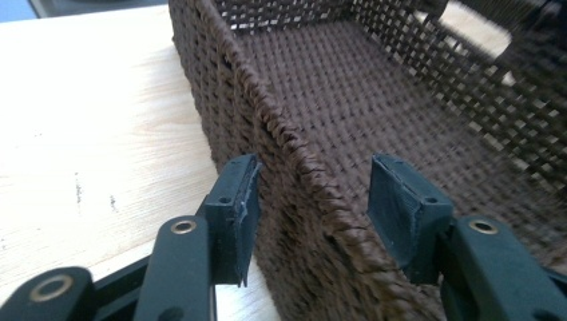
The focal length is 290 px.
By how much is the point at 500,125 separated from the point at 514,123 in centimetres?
1.1

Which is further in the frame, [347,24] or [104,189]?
[347,24]

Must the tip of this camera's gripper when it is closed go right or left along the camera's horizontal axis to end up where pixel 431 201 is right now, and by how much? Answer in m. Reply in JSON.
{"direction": "right", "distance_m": 0.029}

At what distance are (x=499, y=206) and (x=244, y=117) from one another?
0.228 metres

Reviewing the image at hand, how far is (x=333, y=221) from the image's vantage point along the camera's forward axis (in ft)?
0.262

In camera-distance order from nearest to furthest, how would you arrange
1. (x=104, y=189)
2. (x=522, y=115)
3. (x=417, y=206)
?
(x=417, y=206)
(x=104, y=189)
(x=522, y=115)

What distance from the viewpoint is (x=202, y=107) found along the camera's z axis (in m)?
0.245

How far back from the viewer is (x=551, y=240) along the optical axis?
229 millimetres

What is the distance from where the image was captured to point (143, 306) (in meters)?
0.049

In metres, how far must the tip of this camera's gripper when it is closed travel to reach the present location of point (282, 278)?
0.073

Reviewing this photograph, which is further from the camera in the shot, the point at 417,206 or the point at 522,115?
the point at 522,115

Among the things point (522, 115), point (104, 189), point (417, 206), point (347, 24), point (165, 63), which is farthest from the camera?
point (347, 24)

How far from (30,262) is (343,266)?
0.202 m

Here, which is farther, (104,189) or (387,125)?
(387,125)

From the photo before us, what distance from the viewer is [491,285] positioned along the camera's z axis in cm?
5.2

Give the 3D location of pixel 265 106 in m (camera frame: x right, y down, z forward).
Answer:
(-0.007, -0.021, 0.115)

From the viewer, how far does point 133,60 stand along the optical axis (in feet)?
1.051

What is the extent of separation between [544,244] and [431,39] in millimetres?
228

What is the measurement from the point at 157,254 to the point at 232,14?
0.326m

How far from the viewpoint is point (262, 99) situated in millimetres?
119

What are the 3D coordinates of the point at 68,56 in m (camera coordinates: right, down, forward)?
(-0.234, -0.113, 0.314)

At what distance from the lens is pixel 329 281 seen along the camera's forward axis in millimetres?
90

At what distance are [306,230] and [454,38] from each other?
1.006 ft

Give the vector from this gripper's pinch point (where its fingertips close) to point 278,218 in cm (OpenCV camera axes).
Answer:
(-1.2, 1.9, 1.8)

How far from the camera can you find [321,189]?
0.085m

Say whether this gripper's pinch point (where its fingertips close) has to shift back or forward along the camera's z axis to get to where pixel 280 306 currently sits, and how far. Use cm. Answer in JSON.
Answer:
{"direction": "forward", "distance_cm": 5.7}

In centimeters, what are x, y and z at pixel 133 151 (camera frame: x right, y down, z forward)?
(-12.6, -0.7, 24.1)
